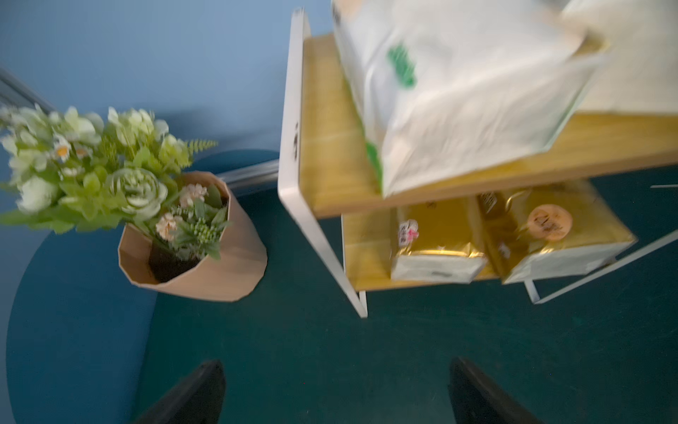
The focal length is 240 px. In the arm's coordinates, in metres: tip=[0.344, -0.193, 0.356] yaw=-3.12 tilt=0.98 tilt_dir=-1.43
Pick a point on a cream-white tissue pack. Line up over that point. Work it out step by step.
Cream-white tissue pack: pixel (467, 77)
Spot straight below the gripper: (373, 361)
Gap right in the image ~ 0.058 m
Gap up in the image ~ 0.086 m
Image right, in the arm's axes = (cos(yaw), sin(yaw)) = (cos(-3.12), sin(-3.12)) = (-1.000, -0.022)
Image up, in the arm's axes = (-sin(yaw), cos(yaw)) = (0.022, -1.000)
Move = gap right * image right + gap up * image up = 0.058 * (-1.000, -0.022) + 0.086 * (0.022, -1.000) = (-0.056, -0.087) m
Target = tip + move = (0.344, -0.193) + (-0.056, -0.087) = (0.288, -0.280) m
Distance to move = sqrt((-0.056)**2 + (-0.087)**2) = 0.103 m
Lined up to begin with (within 0.02 m)? 0.103 >= 0.02, so no
